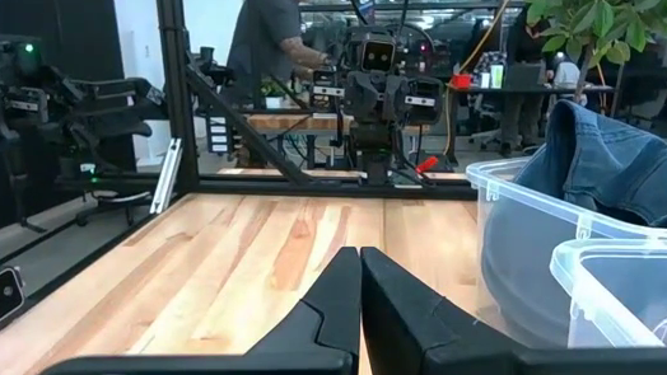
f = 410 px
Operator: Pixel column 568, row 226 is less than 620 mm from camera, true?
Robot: yes
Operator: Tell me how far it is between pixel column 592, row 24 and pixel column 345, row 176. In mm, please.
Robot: 497
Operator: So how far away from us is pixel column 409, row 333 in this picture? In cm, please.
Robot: 6
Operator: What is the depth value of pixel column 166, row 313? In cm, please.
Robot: 42
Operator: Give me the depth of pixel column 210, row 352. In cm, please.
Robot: 36
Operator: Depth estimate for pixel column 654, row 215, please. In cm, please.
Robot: 37
